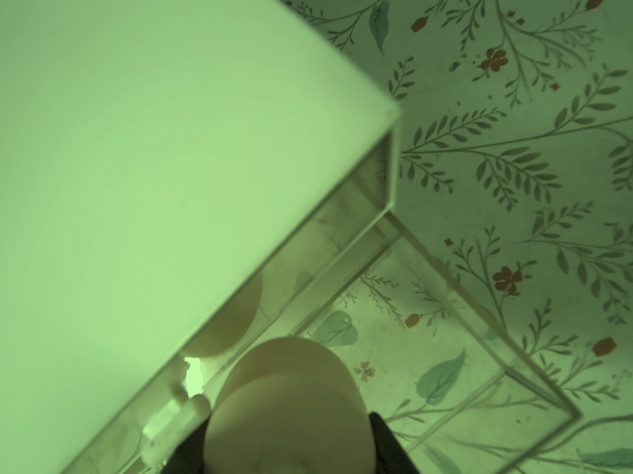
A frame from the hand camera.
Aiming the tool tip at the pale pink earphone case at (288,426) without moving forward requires 0.1 cm left and 2.2 cm up.
